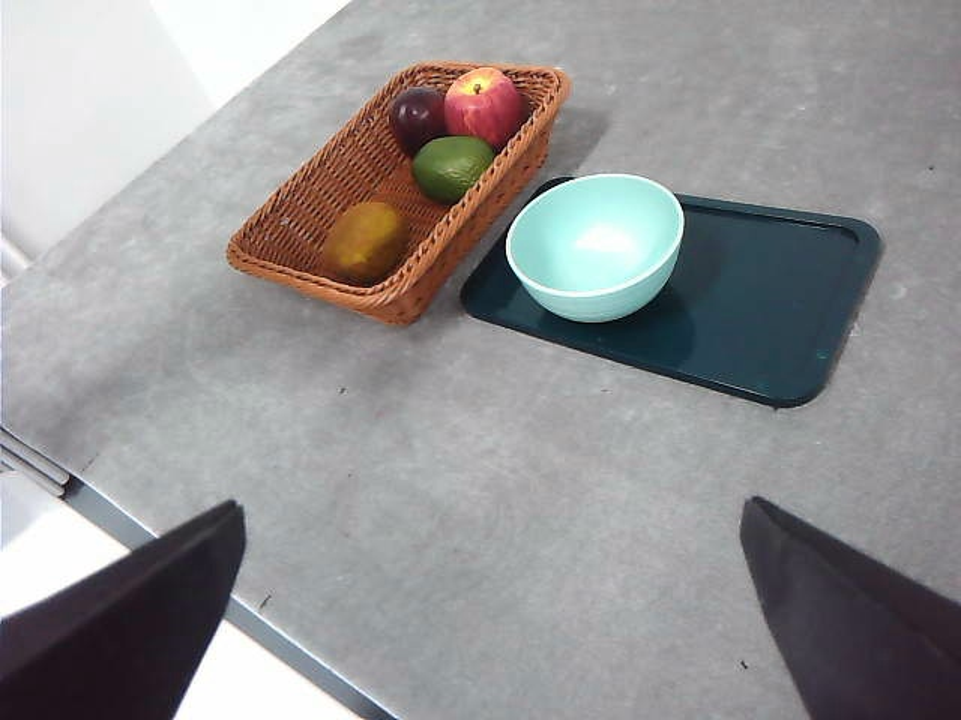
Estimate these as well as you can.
Q: How wide does the bowl measure (centimeters)?
A: 11.6 cm.
Q: Which is the more distant of the bowl and the desk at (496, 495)?
A: The bowl.
Q: How far away does the dark tray sit from the point where this was shot (centimeters)?
A: 44.6 cm.
